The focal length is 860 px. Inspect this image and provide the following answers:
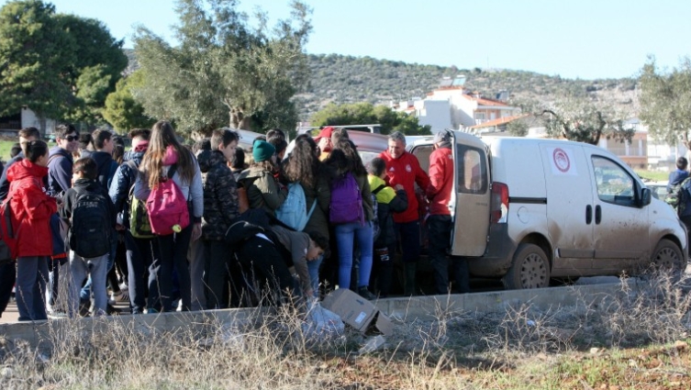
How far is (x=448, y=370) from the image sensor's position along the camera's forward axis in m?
7.06

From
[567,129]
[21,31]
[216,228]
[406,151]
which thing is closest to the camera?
[216,228]

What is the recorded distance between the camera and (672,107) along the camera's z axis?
46266 millimetres

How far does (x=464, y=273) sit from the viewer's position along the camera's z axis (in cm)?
988

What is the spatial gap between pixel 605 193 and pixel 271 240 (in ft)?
16.8

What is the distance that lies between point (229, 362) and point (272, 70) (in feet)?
106

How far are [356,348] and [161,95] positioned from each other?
111 ft

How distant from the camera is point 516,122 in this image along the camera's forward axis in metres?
64.9

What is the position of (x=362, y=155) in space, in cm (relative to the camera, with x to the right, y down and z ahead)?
(23, -52, 1137)

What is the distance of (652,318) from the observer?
28.2 feet

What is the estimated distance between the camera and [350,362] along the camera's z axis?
23.5 feet

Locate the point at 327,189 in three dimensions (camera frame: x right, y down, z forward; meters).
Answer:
(-0.18, -0.06, 8.69)

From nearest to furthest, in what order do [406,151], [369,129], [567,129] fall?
1. [406,151]
2. [369,129]
3. [567,129]

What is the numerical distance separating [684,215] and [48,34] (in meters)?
63.7

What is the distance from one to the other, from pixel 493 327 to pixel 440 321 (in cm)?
108

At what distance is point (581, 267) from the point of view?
10.7m

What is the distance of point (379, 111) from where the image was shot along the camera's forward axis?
60801mm

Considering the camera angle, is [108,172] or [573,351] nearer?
[573,351]

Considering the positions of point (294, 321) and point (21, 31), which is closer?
point (294, 321)

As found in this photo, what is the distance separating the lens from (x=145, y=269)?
854cm

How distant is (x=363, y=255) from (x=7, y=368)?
157 inches

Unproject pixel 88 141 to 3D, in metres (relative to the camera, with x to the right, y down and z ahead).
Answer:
(-3.05, -0.63, 10.27)
